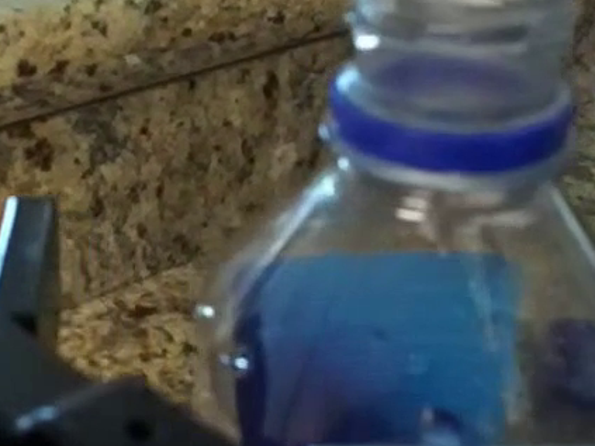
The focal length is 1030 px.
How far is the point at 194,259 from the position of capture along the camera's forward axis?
1.309 ft

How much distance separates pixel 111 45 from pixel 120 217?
70 mm

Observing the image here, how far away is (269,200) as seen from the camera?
412mm

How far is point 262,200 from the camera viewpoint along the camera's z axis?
1.345 feet

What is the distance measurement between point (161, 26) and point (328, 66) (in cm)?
9.1

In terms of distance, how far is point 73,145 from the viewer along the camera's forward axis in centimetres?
33.8

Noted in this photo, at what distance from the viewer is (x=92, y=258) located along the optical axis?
0.364 metres

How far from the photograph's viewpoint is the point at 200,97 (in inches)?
14.46

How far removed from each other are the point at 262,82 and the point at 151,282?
0.085 m

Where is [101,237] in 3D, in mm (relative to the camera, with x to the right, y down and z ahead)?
(-70, 5, 363)

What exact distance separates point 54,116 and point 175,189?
0.210 feet

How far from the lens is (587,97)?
0.551 meters

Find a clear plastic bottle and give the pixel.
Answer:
(455, 208)

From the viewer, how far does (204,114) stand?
1.221ft

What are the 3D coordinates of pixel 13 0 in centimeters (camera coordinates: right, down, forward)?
(-9.0, -7.0, 31.3)
